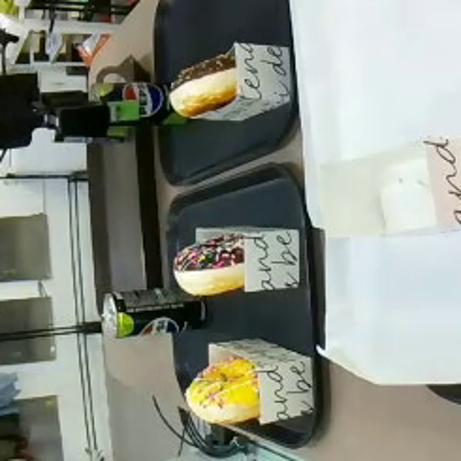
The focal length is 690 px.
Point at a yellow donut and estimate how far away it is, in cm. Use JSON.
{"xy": [222, 396], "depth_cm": 58.9}
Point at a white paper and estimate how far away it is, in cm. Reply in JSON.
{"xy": [285, 371], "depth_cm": 57.2}
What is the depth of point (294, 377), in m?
0.573
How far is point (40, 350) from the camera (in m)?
3.509
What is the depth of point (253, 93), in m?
0.563
